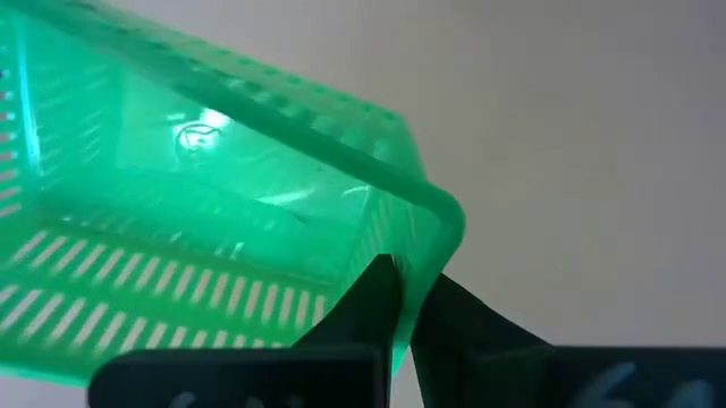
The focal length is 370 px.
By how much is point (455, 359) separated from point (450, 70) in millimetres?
242

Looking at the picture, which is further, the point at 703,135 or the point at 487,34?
the point at 487,34

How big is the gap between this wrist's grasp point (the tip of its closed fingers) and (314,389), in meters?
0.076

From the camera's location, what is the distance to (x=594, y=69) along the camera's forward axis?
22.6 centimetres

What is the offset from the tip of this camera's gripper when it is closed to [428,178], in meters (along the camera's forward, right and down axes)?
(0.141, 0.032, -0.039)

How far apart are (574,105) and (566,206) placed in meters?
0.065

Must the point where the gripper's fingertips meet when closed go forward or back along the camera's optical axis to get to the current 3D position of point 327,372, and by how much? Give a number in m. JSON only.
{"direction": "back", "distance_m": 0.075}

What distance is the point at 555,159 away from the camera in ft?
0.729

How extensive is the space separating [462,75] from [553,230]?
0.123m

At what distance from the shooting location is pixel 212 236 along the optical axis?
20.3cm

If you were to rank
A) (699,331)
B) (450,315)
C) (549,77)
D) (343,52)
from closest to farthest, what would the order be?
(450,315) → (699,331) → (549,77) → (343,52)

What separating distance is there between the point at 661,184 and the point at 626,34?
0.097 m

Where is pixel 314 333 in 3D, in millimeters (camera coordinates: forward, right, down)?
(63, -9, 21)

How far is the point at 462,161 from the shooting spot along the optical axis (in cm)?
24.4

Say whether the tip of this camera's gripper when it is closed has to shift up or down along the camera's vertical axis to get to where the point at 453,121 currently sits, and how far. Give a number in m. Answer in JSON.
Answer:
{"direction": "up", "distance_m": 0.079}

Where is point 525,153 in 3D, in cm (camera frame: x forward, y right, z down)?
(23.0, 10.0, -3.4)

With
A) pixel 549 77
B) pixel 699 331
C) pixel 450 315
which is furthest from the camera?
pixel 549 77

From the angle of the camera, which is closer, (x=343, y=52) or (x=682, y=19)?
(x=682, y=19)

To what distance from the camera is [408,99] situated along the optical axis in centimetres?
27.1

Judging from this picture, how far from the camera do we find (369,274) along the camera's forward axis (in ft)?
0.297

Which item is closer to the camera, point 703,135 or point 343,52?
point 703,135

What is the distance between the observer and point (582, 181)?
214mm

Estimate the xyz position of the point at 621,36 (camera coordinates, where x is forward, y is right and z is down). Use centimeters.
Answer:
(22.5, 15.8, -10.6)

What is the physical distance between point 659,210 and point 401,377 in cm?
17.4

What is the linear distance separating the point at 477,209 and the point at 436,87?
95 millimetres

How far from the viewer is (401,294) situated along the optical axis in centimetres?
8.9

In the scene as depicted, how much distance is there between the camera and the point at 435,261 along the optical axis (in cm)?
8.7
